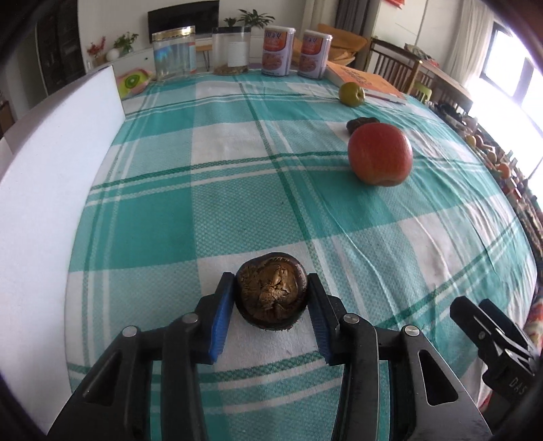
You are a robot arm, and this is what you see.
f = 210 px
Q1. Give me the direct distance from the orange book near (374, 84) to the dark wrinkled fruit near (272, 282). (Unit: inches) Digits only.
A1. 20.8

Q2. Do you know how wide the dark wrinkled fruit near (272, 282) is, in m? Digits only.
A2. 0.036

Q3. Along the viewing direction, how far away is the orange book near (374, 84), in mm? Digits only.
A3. 378

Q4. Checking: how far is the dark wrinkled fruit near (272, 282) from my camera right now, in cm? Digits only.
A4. 9.7

